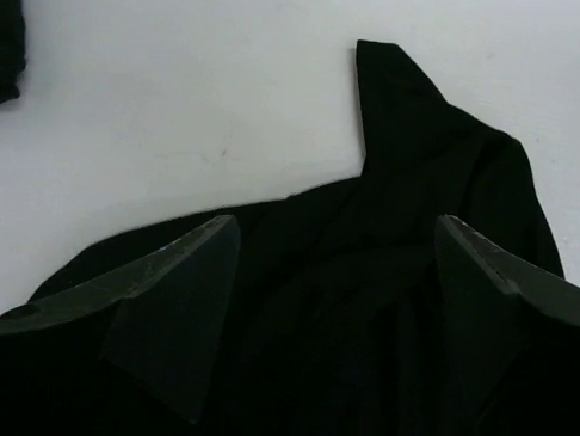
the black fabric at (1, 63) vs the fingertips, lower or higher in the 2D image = higher
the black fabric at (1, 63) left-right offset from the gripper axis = left by 0.177 metres
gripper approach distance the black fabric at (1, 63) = 0.116 metres
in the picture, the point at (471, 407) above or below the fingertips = below
